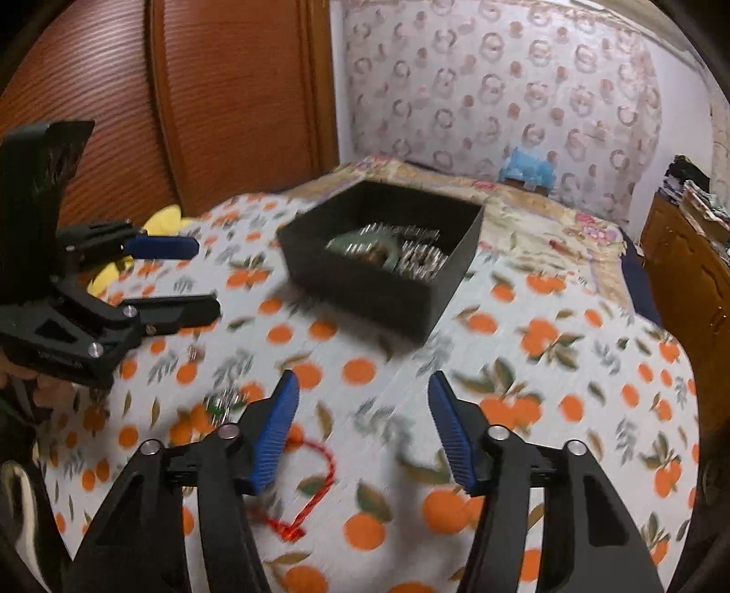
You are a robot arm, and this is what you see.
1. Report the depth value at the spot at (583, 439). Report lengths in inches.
About 4.9 inches
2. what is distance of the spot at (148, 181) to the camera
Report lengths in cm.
About 63.0 centimetres
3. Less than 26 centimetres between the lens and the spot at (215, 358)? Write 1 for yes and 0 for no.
1
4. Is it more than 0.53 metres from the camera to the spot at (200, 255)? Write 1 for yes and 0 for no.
0
